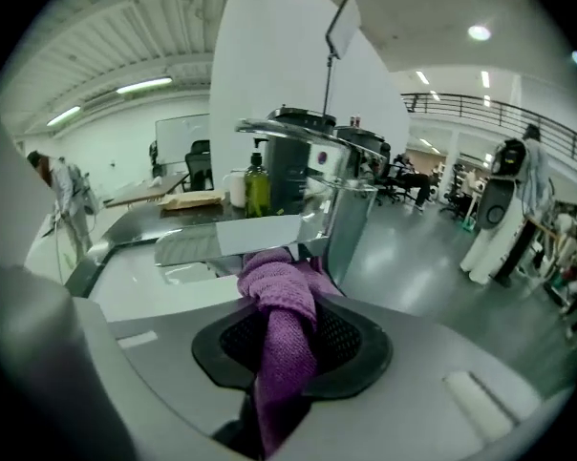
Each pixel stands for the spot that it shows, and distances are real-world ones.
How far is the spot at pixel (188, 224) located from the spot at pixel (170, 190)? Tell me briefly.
Somewhere around 111.0 centimetres.
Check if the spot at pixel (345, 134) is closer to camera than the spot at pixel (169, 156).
yes
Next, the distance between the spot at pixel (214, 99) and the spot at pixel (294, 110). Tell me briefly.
roughly 55.1 centimetres
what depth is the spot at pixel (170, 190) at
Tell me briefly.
Looks like 103.2 centimetres.
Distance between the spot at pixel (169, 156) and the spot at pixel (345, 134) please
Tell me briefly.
318.0 centimetres
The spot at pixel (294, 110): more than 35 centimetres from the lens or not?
yes
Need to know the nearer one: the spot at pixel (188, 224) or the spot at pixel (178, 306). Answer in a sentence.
The spot at pixel (178, 306) sits closer.
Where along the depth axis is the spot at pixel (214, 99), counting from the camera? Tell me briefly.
Roughly 56.8 centimetres from the viewpoint.
